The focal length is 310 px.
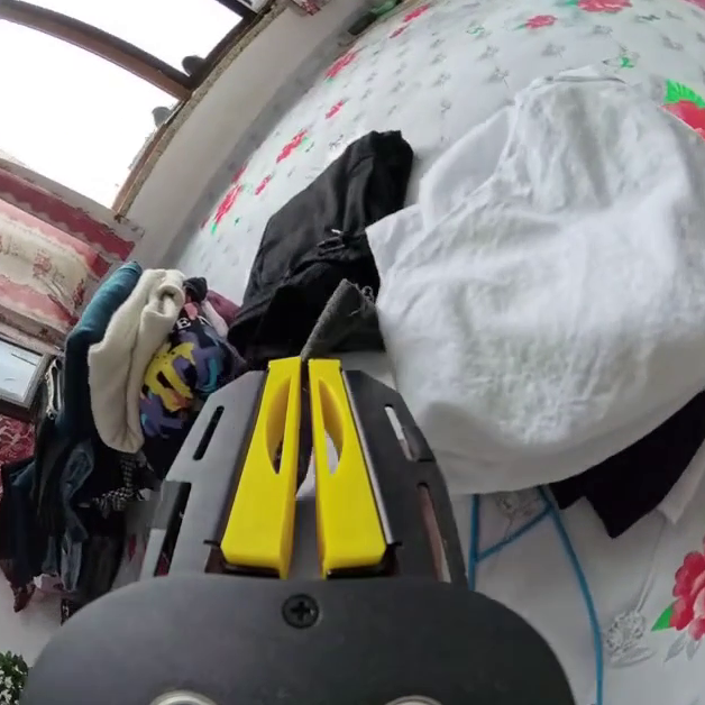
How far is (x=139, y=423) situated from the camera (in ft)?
1.381

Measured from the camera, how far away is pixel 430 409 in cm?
14.9

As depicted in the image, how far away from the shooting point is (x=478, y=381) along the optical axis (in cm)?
15.0

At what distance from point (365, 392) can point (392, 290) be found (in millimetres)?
111

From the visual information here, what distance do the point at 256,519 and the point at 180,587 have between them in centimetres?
2.3

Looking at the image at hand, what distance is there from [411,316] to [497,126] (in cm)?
18.1

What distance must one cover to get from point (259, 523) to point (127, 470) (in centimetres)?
69.3

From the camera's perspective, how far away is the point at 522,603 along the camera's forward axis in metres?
0.160

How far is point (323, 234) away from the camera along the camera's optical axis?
40.1cm

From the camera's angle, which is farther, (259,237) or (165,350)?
(259,237)

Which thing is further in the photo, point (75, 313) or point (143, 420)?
point (75, 313)

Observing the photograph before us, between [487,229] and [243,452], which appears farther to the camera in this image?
[487,229]

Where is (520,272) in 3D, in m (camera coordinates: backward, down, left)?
(-0.168, -0.046, -0.097)

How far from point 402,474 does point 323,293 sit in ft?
0.894

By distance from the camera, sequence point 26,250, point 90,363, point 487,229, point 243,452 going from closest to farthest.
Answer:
1. point 243,452
2. point 487,229
3. point 90,363
4. point 26,250

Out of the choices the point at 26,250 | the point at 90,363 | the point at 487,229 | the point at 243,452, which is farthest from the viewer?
the point at 26,250

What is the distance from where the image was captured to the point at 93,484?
0.444 meters

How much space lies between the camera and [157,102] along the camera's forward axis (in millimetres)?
1196

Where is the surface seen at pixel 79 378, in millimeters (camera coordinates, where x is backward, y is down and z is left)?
(-336, 34, 384)

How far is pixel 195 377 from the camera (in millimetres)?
382

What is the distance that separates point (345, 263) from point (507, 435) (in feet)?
0.786

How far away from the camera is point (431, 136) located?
1.501 ft

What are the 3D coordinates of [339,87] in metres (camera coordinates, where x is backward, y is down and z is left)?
(-0.868, -0.903, 0.000)
